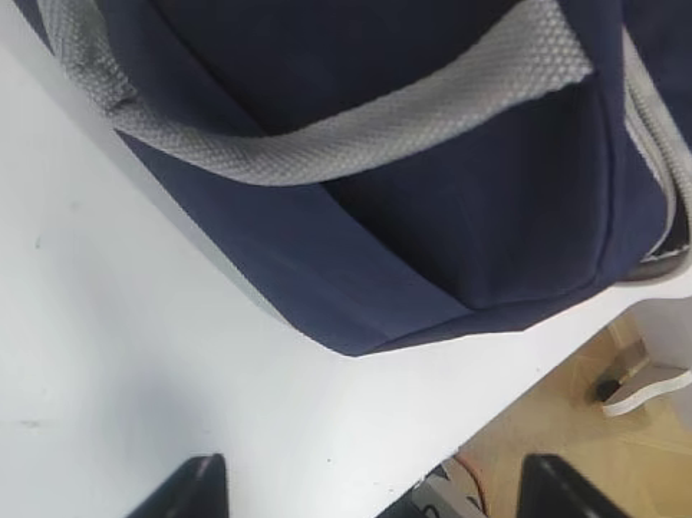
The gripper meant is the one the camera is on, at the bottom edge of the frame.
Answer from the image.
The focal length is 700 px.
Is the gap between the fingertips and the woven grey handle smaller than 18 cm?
yes
